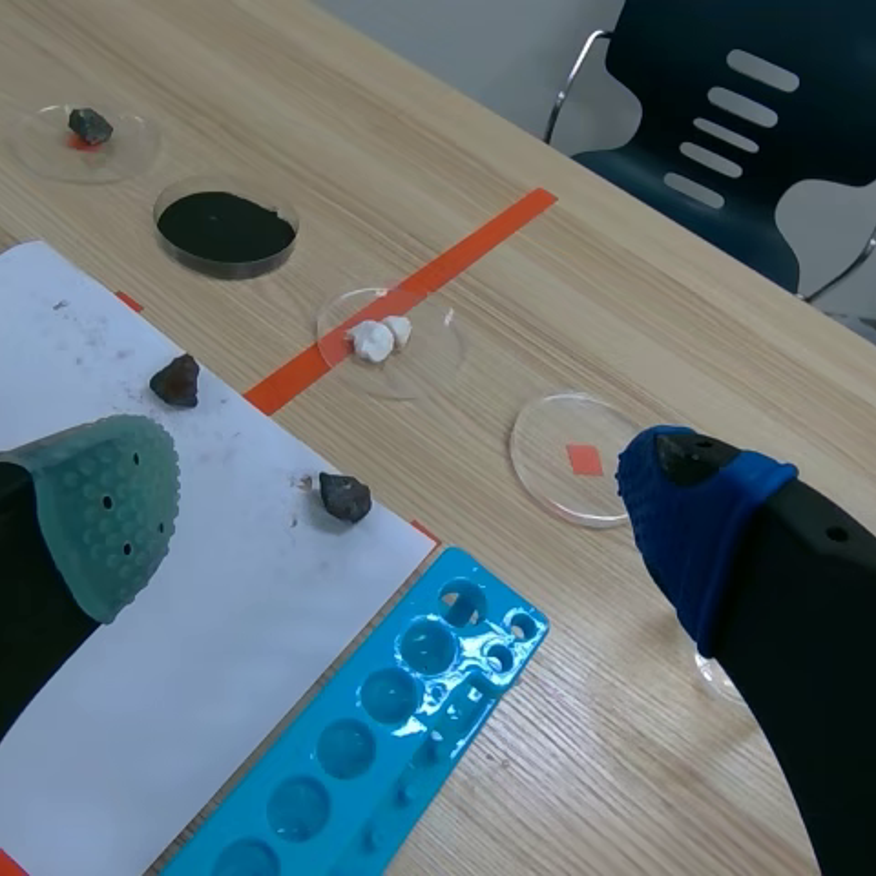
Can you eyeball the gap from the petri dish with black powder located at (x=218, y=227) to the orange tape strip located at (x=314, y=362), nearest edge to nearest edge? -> Approximately 56 millimetres.
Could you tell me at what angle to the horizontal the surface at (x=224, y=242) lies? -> Approximately 2 deg.
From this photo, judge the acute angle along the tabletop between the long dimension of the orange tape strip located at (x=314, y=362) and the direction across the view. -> Approximately 53 deg.
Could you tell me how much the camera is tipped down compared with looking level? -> Approximately 52 deg.
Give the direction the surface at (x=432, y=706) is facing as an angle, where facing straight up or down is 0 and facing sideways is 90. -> Approximately 10 deg.
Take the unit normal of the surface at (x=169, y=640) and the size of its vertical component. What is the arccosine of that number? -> Approximately 1 deg.
